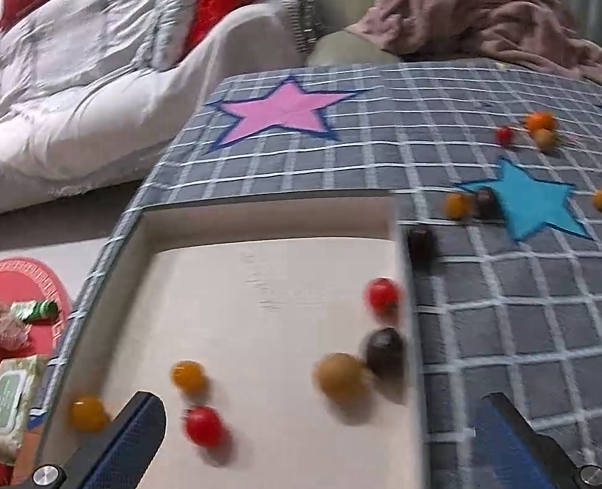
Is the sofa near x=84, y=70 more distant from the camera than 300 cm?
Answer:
no
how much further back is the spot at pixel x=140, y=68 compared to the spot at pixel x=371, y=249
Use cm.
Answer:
85.1 cm
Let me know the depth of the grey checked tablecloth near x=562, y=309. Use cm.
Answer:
21.2 cm
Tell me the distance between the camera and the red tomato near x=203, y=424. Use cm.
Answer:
17.4 cm
